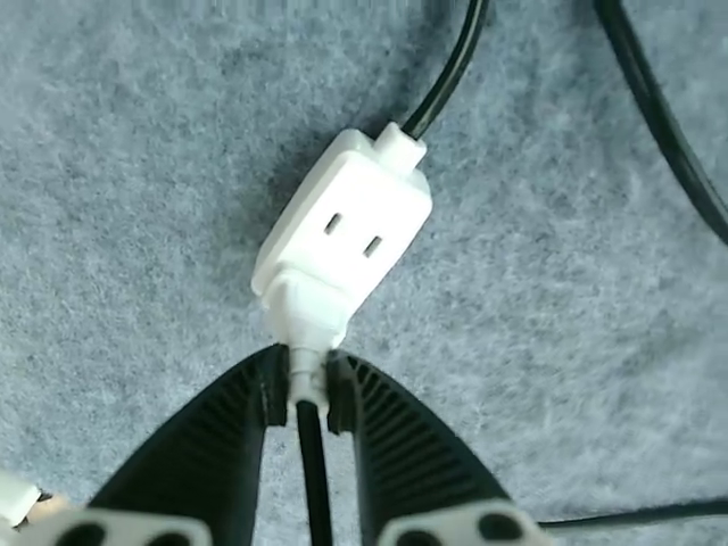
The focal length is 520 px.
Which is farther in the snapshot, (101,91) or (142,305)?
(142,305)

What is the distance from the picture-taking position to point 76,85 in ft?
0.425

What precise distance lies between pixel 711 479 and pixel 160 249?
8.15 inches

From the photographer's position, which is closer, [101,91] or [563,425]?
[101,91]

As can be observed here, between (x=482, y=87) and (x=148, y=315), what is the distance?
0.396ft

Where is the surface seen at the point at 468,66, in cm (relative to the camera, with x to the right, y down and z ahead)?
(2.7, -4.8, 12.4)

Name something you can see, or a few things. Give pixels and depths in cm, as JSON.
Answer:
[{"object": "outlet socket", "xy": [347, 222], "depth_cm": 12.4}, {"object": "counter", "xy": [593, 341], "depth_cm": 16.0}, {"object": "white two-prong plug", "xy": [302, 313], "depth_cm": 12.7}]

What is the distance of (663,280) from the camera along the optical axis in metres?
0.149

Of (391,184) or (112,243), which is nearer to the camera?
(391,184)

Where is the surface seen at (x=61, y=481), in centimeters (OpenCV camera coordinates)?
(-12.3, 8.9, 21.7)

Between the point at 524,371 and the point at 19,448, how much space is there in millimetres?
199

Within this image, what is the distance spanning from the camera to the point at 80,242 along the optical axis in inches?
6.07

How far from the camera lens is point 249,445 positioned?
97mm

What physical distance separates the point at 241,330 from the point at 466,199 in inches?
3.17

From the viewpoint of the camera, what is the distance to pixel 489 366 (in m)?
0.166

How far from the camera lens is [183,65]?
12.6 cm

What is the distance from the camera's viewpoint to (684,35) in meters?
0.119

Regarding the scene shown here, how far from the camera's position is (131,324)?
16.9 cm
